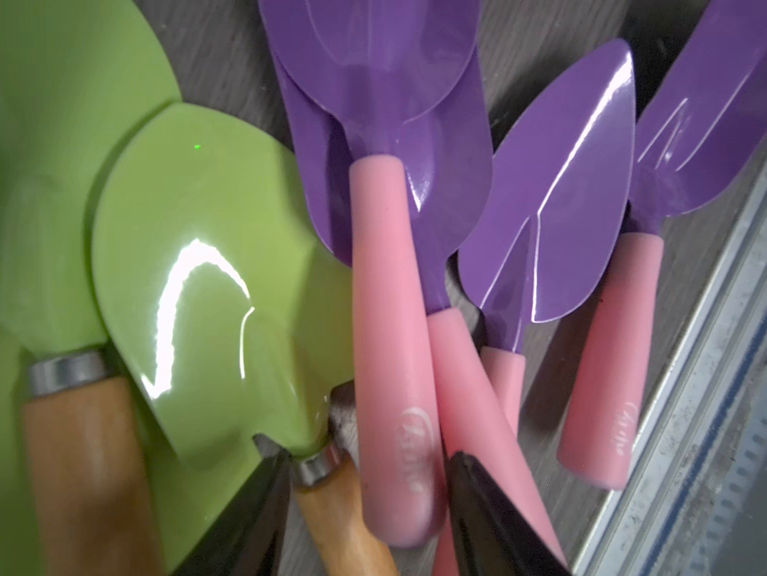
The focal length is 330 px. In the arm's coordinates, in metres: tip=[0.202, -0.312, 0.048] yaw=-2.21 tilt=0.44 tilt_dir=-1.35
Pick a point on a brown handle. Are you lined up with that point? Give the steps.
Brown handle: at (342, 518)
Where the gripper would land: (362, 476)
Gap right in the image ~ -0.003 m
Gap up in the image ~ -0.021 m
Image right, in the arm's axes = (cos(yaw), sin(yaw)) = (cos(-2.21), sin(-2.21)) = (-0.597, -0.803)
Image up, in the arm's axes = (-sin(yaw), cos(yaw)) = (0.803, -0.597)
Move = gap right * image right + gap up * image up = -0.003 * (-0.597, -0.803) + (-0.021) * (0.803, -0.597) = (-0.015, 0.015) m
Goal = tip + move = (0.202, -0.312) + (-0.015, 0.015) = (0.187, -0.297) m
Length of the move = sqrt((-0.015)**2 + 0.015**2) = 0.021 m
Lined up (within 0.02 m)? 0.021 >= 0.02, so no
